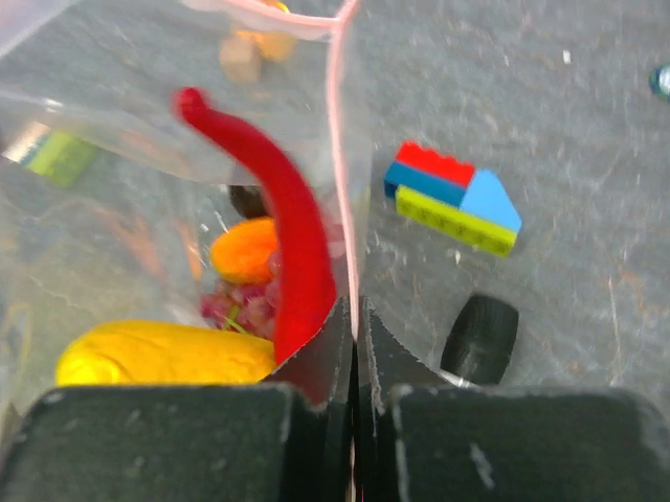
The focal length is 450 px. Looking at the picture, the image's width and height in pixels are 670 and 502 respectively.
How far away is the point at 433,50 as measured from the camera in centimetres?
43.1

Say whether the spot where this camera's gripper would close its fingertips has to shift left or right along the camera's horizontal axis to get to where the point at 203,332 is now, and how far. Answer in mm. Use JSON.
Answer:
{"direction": "left", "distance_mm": 71}

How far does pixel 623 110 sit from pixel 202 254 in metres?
0.387

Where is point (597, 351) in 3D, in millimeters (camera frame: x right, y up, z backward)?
(192, -74, -318)

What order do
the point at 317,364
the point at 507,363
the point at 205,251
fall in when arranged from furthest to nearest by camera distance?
the point at 205,251
the point at 507,363
the point at 317,364

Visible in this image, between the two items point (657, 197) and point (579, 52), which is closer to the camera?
point (657, 197)

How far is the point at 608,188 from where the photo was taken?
1.176 ft

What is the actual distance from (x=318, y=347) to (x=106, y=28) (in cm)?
54.3

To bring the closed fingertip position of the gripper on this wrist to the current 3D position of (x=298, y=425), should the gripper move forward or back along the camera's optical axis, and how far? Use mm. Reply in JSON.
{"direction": "back", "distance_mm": 110}

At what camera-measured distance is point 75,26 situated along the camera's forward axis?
1.681 feet

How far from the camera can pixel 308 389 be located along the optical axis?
7.6cm

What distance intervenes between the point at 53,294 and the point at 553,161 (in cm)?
44.3

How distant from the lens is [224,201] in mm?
408

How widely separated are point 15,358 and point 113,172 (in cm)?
18.0

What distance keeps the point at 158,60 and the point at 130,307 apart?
0.862 ft

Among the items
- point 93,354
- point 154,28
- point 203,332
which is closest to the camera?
point 93,354

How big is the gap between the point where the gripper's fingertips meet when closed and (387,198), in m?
0.247

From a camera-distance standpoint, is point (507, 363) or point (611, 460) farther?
point (507, 363)

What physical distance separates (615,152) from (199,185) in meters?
0.364

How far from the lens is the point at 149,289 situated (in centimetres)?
39.0

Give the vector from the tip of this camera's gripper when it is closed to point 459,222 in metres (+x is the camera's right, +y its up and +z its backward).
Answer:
(0.087, 0.039, -0.187)

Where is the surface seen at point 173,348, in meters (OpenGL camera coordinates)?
(-0.073, -0.044, -0.208)

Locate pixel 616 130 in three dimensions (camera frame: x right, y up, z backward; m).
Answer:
(0.243, 0.104, -0.375)

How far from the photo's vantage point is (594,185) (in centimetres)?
36.1

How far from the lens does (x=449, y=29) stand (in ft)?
1.434

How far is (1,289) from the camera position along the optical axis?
1.347ft
